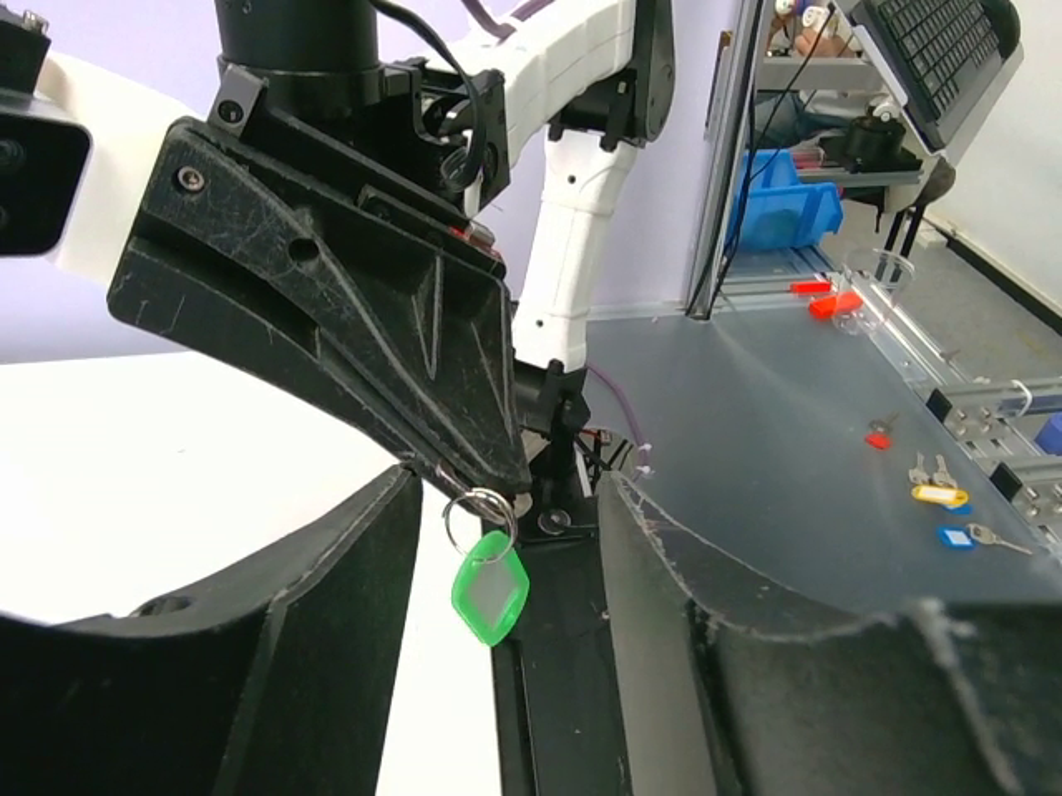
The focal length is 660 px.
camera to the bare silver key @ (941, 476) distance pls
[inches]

26.5 in.

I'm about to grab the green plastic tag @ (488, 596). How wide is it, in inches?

0.8 in.

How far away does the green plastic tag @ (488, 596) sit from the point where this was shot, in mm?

156 mm.

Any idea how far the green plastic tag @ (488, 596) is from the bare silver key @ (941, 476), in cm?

68.0 cm.

